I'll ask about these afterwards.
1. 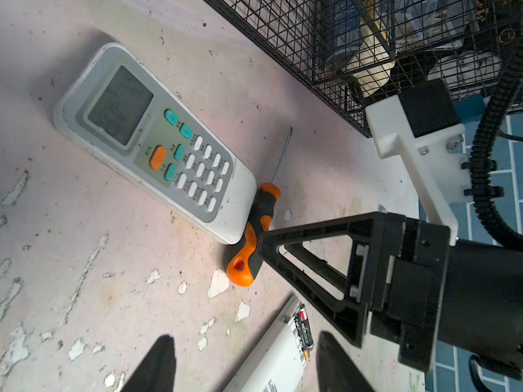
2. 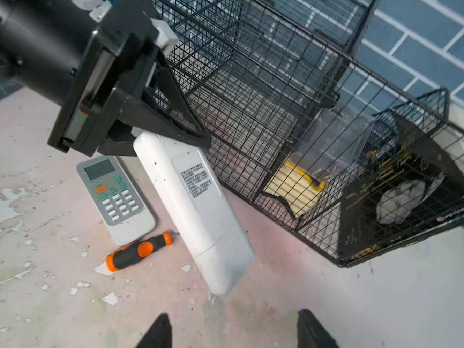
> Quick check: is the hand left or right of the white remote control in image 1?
Right
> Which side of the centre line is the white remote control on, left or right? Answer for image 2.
Left
